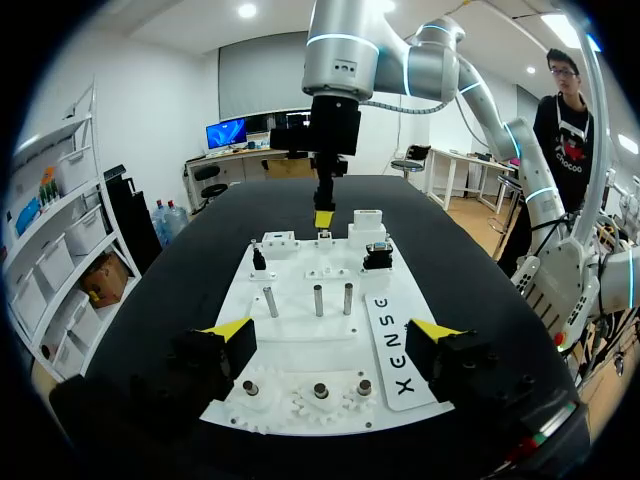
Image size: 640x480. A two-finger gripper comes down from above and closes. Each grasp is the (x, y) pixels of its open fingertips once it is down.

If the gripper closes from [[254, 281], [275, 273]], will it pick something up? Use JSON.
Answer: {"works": false, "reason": "misses"}

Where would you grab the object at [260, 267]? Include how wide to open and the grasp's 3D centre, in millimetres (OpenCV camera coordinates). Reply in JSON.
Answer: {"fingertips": [[255, 278], [266, 259]], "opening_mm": 43, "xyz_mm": [-94, 33, 277]}

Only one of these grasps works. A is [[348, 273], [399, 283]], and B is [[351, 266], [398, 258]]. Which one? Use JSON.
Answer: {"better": "B", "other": "misses"}

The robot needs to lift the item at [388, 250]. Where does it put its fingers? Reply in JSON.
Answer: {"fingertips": [[354, 259], [400, 268]]}

